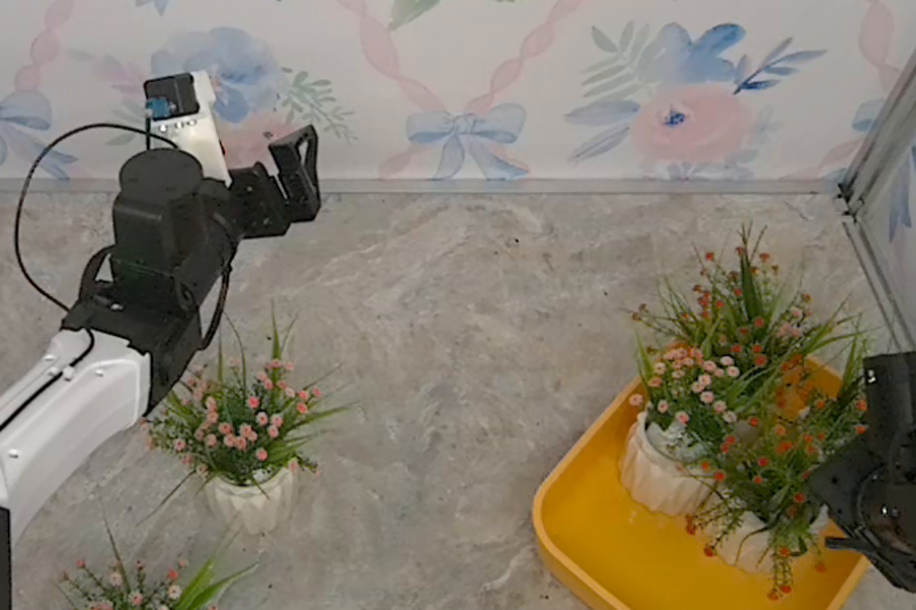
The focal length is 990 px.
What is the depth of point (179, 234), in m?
0.662
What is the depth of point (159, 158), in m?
0.678
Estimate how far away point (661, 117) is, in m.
1.193
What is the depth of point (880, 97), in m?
1.164
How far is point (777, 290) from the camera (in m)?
0.926
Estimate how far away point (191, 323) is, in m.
0.686
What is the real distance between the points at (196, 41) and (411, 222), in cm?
32.9
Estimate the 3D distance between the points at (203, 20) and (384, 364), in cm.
42.3
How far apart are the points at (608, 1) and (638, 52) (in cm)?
8.1
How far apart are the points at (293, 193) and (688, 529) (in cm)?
42.5
